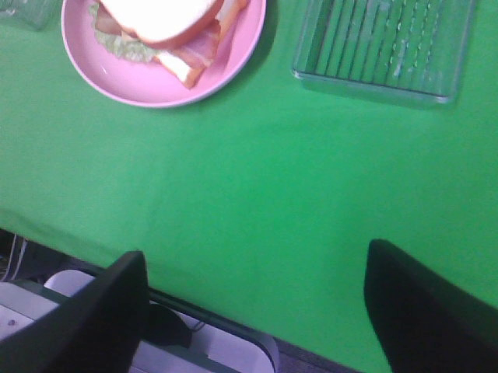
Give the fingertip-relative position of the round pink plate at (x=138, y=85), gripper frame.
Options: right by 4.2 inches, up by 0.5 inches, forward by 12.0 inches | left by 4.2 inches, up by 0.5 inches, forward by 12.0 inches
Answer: left by 4.2 inches, up by 0.5 inches, forward by 12.0 inches
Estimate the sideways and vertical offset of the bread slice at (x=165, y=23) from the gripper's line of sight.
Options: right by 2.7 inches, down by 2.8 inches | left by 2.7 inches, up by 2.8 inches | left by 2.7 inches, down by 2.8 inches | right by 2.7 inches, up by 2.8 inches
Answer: left by 2.7 inches, up by 2.8 inches
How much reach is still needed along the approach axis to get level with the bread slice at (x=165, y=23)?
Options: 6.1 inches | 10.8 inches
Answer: 10.8 inches
